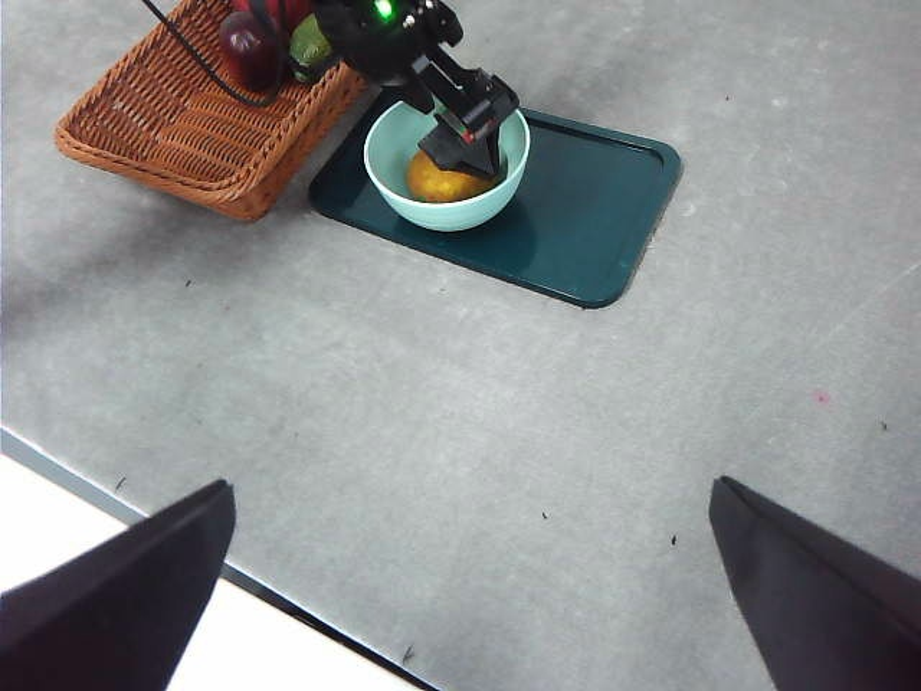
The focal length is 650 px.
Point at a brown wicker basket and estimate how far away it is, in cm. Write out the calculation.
Position in the image: (154, 123)
Endpoints: (105, 74), (310, 149)
Span in the image = sqrt((310 - 105)^2 + (149 - 74)^2) = 218 px
Real span: about 18.2 cm
Distance from the camera = focal length * real span / span in the image = 650 * 18.2 / 218 = 54.3 cm
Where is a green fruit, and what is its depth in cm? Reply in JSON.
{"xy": [311, 49], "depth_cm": 54.3}
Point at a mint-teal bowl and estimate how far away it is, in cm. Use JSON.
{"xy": [392, 143], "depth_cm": 48.8}
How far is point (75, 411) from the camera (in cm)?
45.3
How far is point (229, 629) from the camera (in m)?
0.37
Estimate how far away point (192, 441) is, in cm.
43.3
